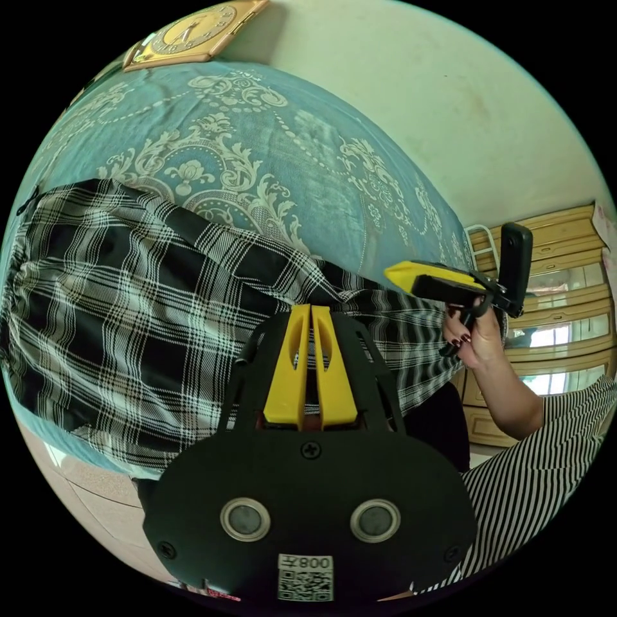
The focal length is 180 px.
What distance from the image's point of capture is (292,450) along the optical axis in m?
0.047

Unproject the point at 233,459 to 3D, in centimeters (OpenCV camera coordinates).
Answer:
(-2.4, 4.5, 4.2)

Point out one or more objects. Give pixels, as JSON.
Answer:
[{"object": "teal patterned bedcover", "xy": [256, 141]}, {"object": "gold-framed clock", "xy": [192, 31]}]

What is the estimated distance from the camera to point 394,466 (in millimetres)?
40

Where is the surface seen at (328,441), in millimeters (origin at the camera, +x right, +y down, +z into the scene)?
(6, 40, 49)

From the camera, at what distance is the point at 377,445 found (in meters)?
0.047

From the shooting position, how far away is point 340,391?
0.071m

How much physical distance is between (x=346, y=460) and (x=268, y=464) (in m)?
0.024

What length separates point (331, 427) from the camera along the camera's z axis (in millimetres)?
62

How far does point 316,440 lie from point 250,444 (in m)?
0.021

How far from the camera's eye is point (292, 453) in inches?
1.80

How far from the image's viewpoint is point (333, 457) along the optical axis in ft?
0.146

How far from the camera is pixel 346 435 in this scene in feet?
0.165
